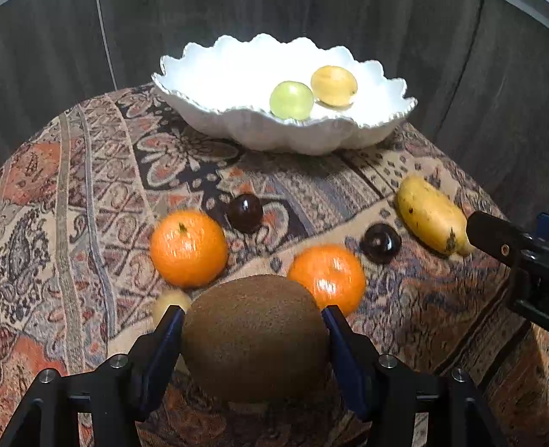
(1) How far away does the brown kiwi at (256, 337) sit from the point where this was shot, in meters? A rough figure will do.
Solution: 0.08
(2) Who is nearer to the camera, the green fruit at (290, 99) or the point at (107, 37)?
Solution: green fruit at (290, 99)
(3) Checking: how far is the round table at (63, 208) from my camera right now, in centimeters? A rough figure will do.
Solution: 18
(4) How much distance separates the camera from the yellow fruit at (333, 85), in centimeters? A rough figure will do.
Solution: 27
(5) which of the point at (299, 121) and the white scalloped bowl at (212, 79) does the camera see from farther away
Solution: white scalloped bowl at (212, 79)
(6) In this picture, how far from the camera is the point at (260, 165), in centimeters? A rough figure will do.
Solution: 23
